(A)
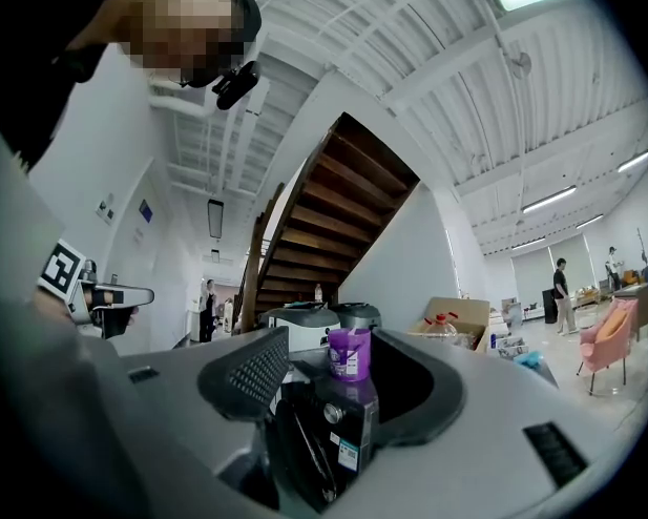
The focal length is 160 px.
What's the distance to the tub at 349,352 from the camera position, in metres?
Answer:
About 0.48 m
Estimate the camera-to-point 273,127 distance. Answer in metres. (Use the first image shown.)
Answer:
About 1.16 m
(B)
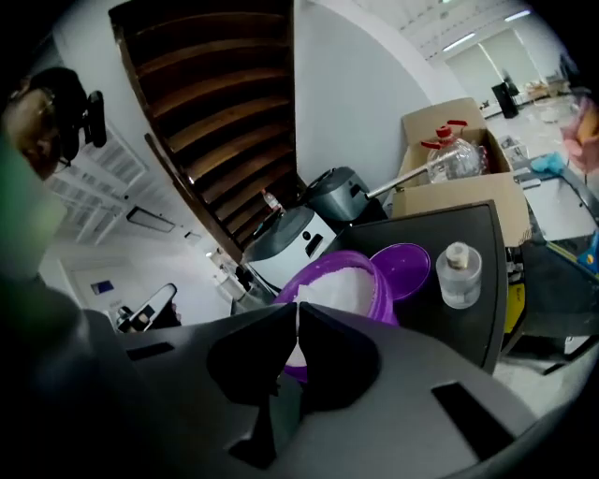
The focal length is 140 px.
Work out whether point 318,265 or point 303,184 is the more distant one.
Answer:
Point 303,184
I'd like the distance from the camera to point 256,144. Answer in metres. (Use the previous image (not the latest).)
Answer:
About 1.31 m
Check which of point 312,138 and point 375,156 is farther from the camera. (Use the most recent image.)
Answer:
Point 312,138
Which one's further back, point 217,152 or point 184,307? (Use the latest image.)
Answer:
Point 184,307
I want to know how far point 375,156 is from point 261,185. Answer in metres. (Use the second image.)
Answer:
About 1.27 m
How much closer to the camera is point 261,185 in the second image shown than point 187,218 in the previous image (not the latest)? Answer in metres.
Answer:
0.72 m
